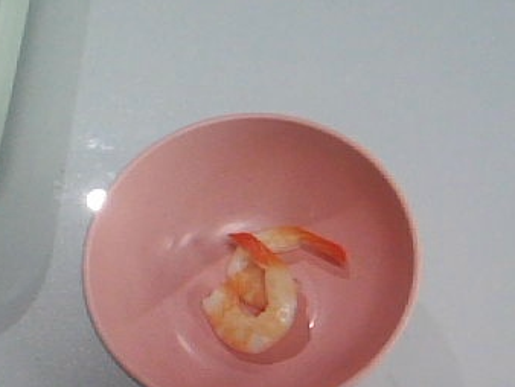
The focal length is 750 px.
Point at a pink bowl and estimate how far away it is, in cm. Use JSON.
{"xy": [233, 172], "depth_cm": 34.1}
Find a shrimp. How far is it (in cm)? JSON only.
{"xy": [250, 332], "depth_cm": 33.1}
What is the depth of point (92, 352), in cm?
35.0
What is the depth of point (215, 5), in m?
0.439
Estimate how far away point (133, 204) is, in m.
0.324
